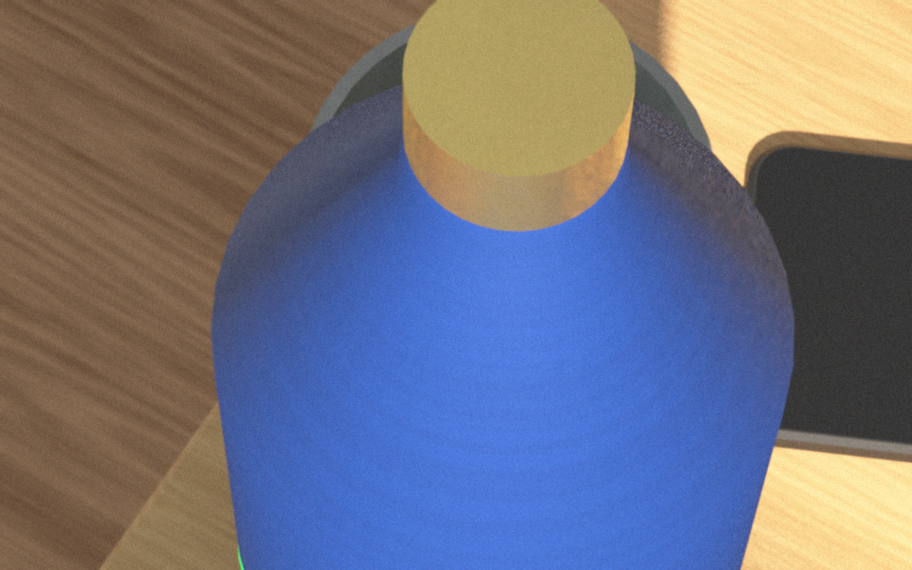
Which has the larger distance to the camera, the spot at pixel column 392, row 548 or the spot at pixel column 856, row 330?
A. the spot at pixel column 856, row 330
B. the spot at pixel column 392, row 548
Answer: A
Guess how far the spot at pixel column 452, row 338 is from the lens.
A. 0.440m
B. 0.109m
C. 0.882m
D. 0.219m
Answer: A
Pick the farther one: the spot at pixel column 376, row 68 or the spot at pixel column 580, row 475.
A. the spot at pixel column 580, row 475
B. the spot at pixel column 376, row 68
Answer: B
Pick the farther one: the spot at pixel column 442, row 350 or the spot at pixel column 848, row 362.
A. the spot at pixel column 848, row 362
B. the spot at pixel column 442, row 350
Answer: A
